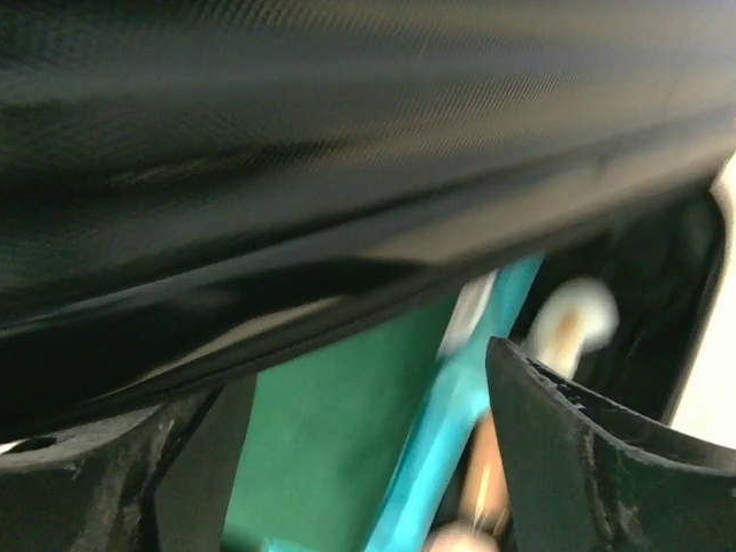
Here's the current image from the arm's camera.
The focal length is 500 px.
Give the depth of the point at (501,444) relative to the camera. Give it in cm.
Around 13.2 centimeters.
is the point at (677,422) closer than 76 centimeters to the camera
Yep.
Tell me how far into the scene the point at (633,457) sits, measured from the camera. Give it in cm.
Around 6.5 centimeters.
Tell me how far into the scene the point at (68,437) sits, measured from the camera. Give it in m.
Around 0.077 meters.
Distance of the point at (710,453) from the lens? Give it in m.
Around 0.066 meters.
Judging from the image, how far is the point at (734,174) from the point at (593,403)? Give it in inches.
Around 15.9 inches.
